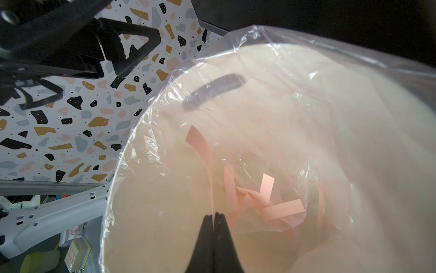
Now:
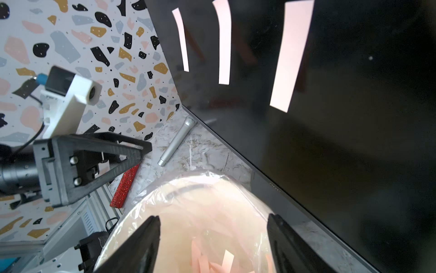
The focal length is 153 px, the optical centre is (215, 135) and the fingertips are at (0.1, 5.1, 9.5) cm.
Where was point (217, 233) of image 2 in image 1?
[252, 156]
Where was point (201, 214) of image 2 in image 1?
[231, 128]
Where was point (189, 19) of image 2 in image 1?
out of view
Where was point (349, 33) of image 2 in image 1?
out of view
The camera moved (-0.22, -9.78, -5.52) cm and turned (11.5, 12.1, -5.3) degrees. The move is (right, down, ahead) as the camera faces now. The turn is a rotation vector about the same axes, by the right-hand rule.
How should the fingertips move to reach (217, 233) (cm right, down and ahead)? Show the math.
Match in image 1: (252, 156)
Lens distortion: small, but non-square pixels can throw off triangulation
Depth by eye ~ 31.7 cm
Right of the camera ~ 0.5 cm
Down from the camera ~ 18.9 cm
Offset = (right, down, depth) - fingertips = (0.5, 18.9, 31.7) - (0.1, 5.1, 9.5) = (0.4, 13.8, 22.2) cm
Between the fingers? no
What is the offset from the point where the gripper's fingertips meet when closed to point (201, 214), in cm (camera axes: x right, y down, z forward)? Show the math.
Match in image 1: (231, 128)
Lens distortion: small, but non-square pixels can throw off triangulation
Depth by eye ~ 28.3 cm
Right of the camera ~ -2.6 cm
Down from the camera ~ 13.7 cm
Offset = (right, down, depth) - fingertips = (-2.6, 13.7, 28.3) - (0.1, 5.1, 9.5) = (-2.7, 8.6, 18.8) cm
Between the fingers? no
